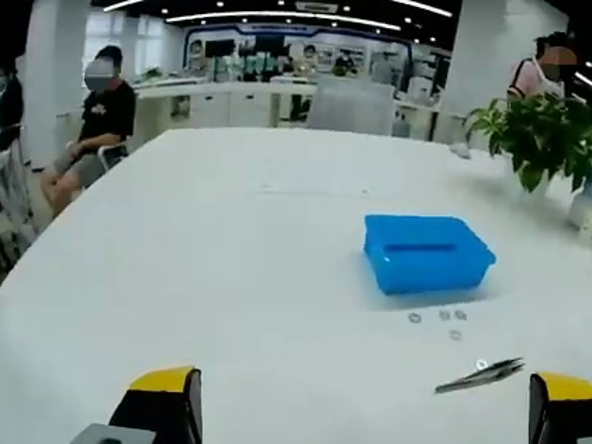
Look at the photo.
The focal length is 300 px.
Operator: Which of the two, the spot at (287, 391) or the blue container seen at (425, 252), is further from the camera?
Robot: The blue container seen at (425, 252)
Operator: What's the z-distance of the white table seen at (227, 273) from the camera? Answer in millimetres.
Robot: 399 mm
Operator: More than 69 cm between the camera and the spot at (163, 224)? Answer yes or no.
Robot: No
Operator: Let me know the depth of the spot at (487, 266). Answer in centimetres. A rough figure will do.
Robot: 35 cm
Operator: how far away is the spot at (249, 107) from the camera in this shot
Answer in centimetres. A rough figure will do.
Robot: 256 cm
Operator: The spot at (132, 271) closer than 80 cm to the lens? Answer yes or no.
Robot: Yes
